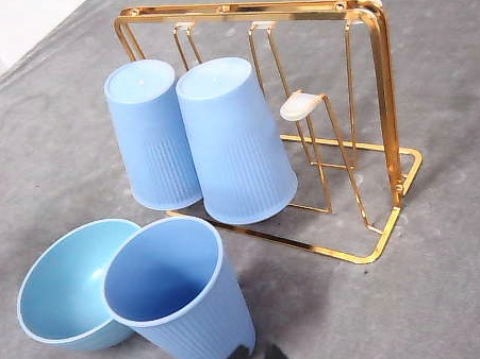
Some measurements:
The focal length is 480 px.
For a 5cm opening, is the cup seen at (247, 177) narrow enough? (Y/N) N
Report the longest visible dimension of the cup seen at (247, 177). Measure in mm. 126mm
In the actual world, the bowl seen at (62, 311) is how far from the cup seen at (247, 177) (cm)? 20.4cm
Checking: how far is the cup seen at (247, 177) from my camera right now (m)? 0.364m
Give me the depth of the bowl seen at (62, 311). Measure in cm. 42.1cm
